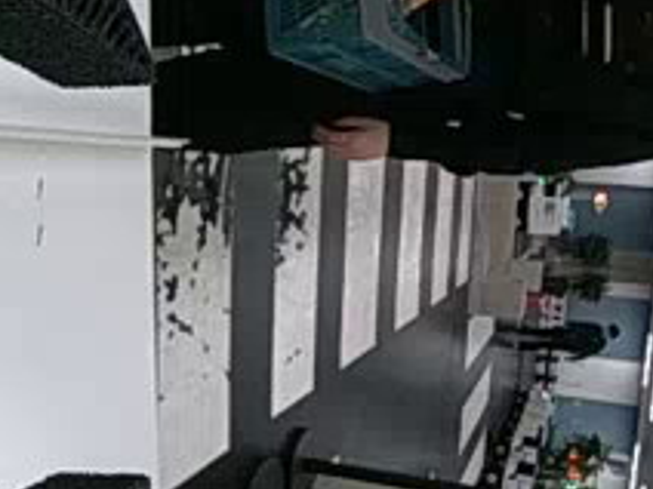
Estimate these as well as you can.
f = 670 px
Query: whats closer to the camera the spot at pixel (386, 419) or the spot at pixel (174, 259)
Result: the spot at pixel (174, 259)
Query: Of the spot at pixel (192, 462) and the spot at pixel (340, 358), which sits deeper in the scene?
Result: the spot at pixel (340, 358)
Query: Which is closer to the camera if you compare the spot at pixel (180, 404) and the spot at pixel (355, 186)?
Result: the spot at pixel (180, 404)
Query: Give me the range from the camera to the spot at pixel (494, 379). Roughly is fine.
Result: 29 ft
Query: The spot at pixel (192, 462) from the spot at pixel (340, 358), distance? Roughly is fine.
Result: 4 ft
